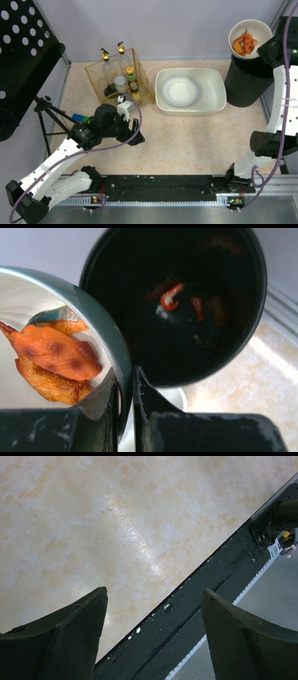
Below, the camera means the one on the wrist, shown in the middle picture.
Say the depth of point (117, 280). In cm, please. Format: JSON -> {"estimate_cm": 35.2}
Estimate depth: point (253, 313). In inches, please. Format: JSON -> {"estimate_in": 8.6}
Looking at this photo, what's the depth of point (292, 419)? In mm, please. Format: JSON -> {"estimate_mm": 426}
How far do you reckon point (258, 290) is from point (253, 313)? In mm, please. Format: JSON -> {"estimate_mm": 25}
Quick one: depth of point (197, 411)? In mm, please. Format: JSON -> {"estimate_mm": 489}
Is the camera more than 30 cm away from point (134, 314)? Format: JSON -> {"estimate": true}
